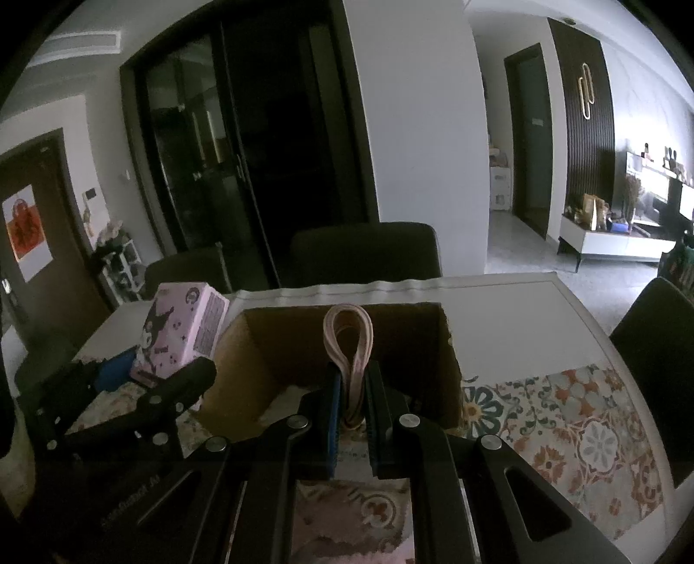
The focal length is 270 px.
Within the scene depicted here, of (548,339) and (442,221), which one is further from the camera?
(442,221)

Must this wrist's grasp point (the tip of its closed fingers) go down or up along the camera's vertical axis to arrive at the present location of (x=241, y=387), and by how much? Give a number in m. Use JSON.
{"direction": "down", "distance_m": 0.069}

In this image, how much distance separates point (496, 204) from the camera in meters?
2.96

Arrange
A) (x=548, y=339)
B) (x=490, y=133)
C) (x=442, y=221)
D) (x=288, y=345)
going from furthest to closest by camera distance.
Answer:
(x=490, y=133) → (x=442, y=221) → (x=548, y=339) → (x=288, y=345)

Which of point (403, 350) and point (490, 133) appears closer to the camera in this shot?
point (403, 350)

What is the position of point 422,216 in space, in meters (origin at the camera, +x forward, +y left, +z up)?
(1.302, -0.368, 0.425)

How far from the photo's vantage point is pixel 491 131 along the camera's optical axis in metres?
2.68

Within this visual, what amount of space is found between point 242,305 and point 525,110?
345.4 cm

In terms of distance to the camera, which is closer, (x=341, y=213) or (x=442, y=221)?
(x=442, y=221)

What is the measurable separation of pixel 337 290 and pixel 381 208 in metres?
0.85

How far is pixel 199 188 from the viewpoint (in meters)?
1.45

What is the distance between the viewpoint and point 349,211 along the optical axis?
146.6cm

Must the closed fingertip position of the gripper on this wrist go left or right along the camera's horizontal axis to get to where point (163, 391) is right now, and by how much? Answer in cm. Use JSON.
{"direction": "left", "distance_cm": 8.6}

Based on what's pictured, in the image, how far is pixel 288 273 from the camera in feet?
5.81

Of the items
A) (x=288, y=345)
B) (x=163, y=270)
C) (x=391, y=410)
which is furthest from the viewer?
(x=163, y=270)

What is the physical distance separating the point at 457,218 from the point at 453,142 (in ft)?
1.33

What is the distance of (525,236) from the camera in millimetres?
2363

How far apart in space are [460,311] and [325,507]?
0.39m

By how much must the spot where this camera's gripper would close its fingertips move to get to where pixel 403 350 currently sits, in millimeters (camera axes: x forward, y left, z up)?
(168, -58, -22)

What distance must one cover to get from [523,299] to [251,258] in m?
1.65

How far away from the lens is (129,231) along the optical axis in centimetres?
151.6

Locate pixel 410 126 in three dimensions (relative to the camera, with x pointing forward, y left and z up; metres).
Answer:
(1.043, -0.277, 0.808)

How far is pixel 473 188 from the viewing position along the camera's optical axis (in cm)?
117.5

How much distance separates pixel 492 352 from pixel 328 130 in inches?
53.08

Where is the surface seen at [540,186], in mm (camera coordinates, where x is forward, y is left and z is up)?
(2222, -2096, 1244)

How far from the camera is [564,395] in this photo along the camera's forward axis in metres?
0.28

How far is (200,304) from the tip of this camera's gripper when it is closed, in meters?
0.09
